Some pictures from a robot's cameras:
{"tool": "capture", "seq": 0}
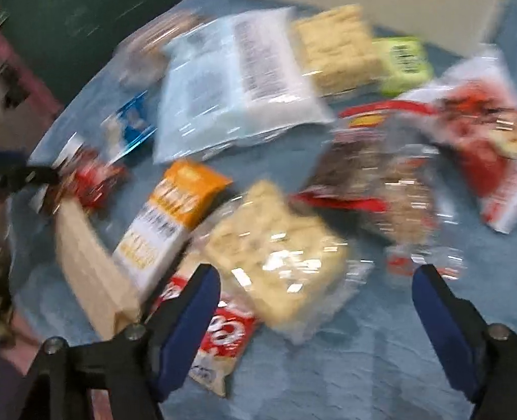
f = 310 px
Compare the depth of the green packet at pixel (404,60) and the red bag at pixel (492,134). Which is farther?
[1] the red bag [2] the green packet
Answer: 2
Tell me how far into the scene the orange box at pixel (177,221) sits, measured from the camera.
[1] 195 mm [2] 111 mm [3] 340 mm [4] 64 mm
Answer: 1
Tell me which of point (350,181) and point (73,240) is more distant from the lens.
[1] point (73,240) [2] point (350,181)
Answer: 1
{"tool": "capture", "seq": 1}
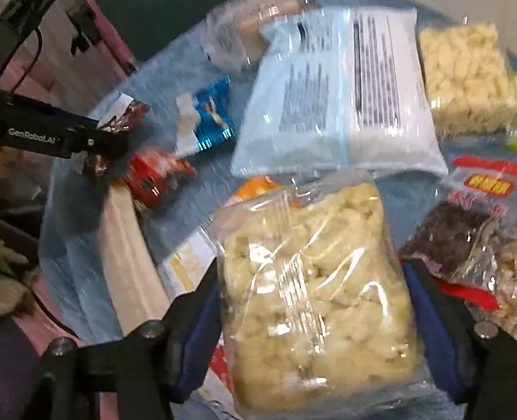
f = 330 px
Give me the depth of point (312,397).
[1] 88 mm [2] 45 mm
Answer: 1
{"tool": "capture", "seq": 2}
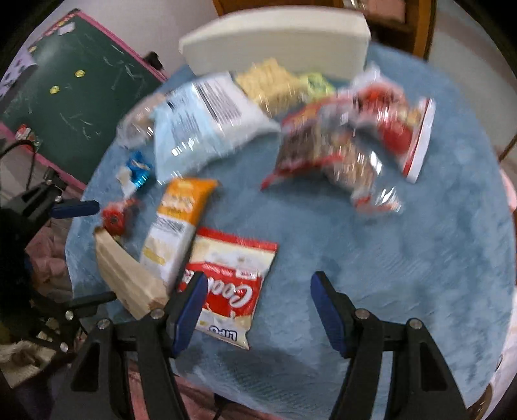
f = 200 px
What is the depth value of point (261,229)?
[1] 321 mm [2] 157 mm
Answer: 2
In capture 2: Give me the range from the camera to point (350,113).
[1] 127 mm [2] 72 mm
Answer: 1
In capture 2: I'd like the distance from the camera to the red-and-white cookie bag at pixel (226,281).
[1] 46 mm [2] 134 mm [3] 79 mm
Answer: 2
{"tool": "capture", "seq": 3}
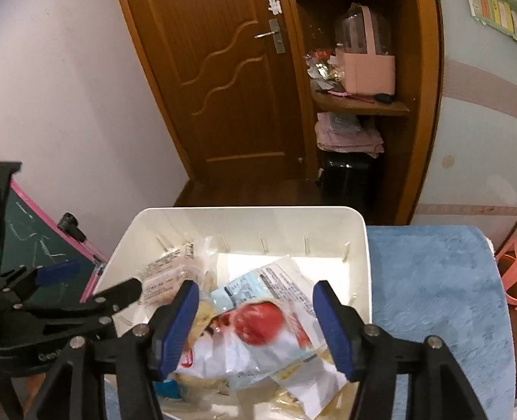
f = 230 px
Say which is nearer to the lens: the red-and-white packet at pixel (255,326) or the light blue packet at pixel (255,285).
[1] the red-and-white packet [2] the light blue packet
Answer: 1
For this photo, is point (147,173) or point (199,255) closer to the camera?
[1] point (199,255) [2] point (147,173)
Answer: 1
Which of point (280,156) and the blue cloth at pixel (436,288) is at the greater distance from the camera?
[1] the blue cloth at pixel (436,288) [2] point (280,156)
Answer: 2
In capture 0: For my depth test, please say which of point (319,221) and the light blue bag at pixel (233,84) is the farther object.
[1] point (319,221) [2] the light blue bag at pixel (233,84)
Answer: 2
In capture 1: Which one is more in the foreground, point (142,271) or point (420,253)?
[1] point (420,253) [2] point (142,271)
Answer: 1
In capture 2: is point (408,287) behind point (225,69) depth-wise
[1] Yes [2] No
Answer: 2
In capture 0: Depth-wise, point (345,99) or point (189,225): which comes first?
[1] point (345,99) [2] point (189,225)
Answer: 2
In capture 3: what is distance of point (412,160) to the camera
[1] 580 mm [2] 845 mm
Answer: 1
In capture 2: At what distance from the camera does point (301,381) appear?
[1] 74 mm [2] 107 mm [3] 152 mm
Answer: 2
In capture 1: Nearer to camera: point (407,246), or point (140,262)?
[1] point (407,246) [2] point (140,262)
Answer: 1
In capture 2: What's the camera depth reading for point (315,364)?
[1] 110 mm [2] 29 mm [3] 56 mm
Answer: 1
